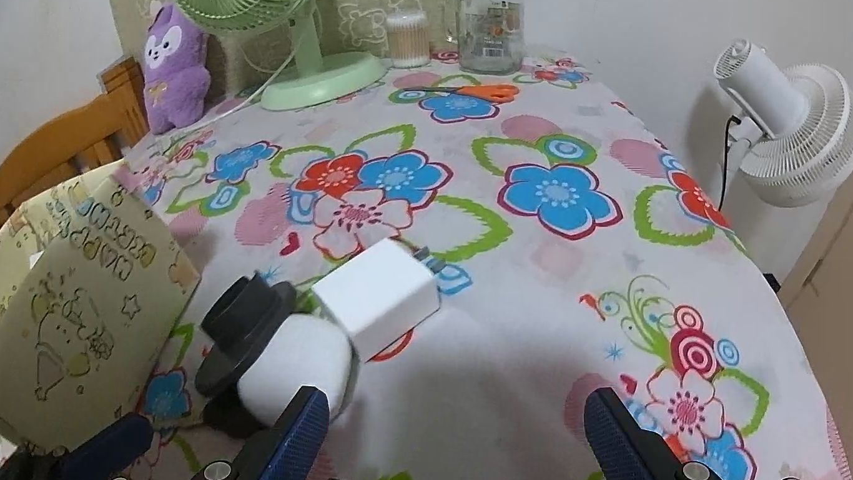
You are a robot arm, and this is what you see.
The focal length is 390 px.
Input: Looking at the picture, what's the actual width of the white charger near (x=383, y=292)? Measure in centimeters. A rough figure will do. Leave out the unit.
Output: 5
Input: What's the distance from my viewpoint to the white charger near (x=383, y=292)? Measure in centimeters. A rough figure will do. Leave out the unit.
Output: 16
